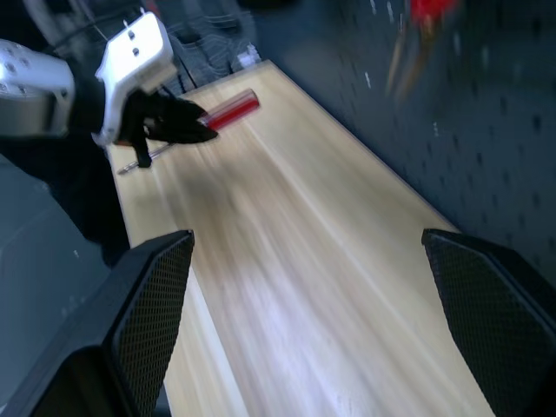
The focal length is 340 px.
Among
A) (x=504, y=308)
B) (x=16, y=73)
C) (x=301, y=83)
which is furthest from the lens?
(x=301, y=83)

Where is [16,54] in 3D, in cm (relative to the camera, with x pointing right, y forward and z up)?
(-19.2, 24.7, 11.6)

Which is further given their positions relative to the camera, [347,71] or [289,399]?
[347,71]

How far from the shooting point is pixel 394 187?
13.66 inches

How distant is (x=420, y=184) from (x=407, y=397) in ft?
0.711

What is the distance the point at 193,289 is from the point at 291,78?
412mm

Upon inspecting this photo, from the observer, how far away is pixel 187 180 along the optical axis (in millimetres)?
409

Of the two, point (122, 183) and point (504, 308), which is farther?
point (122, 183)

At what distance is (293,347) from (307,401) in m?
0.039

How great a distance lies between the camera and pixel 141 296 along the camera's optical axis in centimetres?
6.7

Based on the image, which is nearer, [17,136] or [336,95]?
[17,136]

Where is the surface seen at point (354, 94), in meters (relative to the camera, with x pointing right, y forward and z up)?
(0.097, 0.425, 0.145)

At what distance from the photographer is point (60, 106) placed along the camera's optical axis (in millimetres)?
262

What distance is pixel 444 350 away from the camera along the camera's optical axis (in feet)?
0.823

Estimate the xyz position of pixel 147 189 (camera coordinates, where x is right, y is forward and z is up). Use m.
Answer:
(-0.156, 0.409, 0.025)

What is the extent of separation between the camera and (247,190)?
0.384 metres

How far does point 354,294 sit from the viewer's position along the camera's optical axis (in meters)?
0.288

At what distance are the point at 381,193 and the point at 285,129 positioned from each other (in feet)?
0.516

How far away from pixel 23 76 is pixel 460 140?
1.138 ft

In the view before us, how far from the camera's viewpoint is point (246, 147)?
43.2cm

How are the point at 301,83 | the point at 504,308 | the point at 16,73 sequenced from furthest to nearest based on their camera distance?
1. the point at 301,83
2. the point at 16,73
3. the point at 504,308

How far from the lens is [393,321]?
26.9 cm

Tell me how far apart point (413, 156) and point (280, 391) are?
0.869 ft
